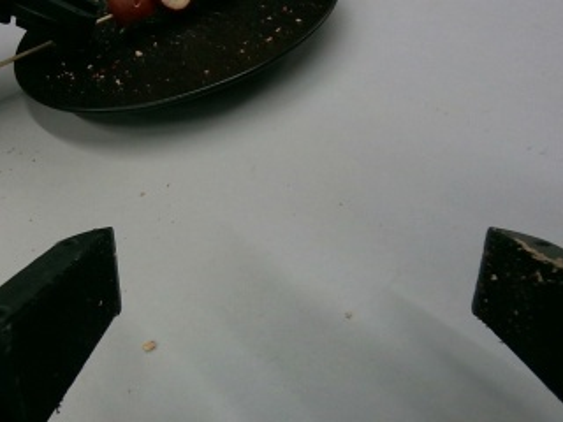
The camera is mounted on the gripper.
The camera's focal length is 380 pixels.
From where the picture was taken, point <502, 366> is about 4.5 inches away.
Of point <329, 166> and point <171, 276>, the lower depth value goes to point <171, 276>.
The scene depth at point <555, 201> is 5.7 inches.
Comparing point <317, 345> with point <125, 129>, the object at greater depth is point <125, 129>.
Point <194, 153> is at a depth of 7.3 inches.
In the real scene, point <317, 345> and point <329, 166> are separated by 3.1 inches, point to point.
